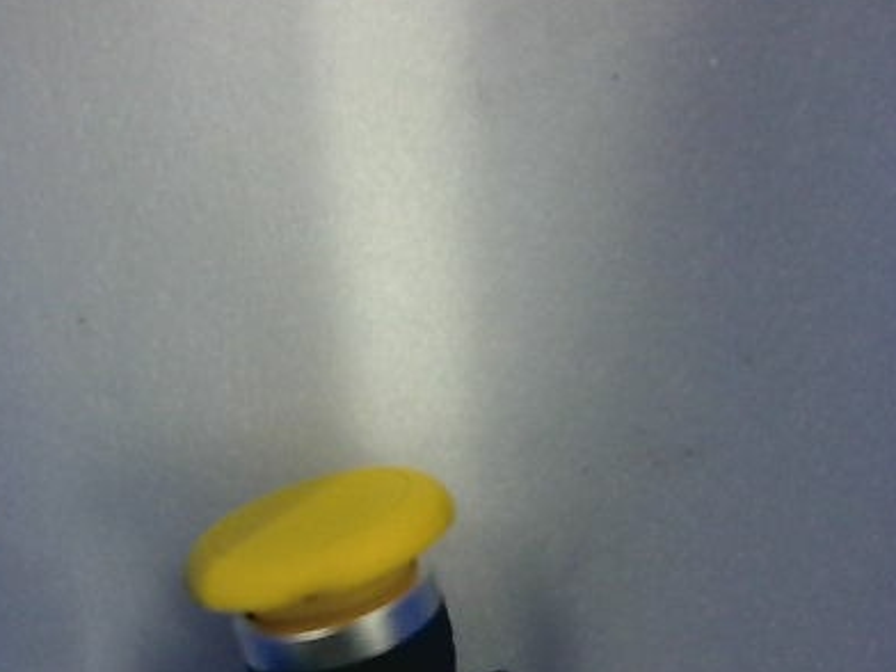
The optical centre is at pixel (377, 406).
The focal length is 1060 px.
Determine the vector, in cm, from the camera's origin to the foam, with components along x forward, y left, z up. (16.4, -2.6, 3.4)
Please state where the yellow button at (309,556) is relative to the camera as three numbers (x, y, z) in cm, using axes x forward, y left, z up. (14.2, 0.9, -2.0)
